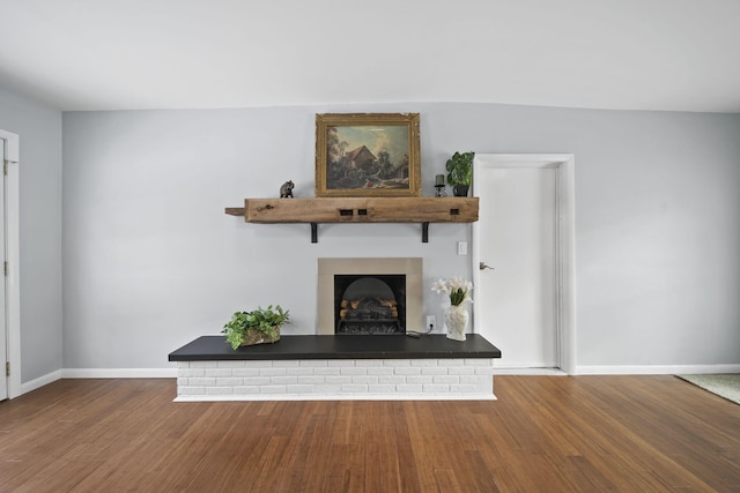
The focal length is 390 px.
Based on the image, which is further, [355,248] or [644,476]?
[355,248]

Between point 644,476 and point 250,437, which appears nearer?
point 644,476

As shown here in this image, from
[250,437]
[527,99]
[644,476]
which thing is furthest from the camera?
[527,99]

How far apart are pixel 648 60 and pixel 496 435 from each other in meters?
2.65

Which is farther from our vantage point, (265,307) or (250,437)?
(265,307)

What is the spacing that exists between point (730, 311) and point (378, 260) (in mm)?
3164

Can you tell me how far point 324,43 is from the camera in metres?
2.42

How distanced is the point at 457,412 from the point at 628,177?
101 inches

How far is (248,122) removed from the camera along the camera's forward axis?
3.42 metres

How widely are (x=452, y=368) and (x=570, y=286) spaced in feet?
4.48

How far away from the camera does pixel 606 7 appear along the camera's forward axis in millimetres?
2062

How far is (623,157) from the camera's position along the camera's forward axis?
344cm

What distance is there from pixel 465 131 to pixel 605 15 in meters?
1.38

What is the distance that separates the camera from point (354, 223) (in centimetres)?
333

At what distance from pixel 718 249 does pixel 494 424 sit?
275 centimetres

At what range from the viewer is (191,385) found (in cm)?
287

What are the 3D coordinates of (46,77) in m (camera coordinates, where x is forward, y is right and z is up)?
(2.80, -2.34, 1.22)

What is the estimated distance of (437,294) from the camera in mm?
3404

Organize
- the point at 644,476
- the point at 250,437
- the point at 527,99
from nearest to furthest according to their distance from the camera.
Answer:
the point at 644,476
the point at 250,437
the point at 527,99

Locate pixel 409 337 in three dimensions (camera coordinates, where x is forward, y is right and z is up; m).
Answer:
(3.23, 0.33, -0.76)

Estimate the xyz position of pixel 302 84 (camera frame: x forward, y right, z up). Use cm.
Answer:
(301, -53, 126)

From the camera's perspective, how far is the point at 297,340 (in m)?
3.22

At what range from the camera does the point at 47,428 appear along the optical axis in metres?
2.46
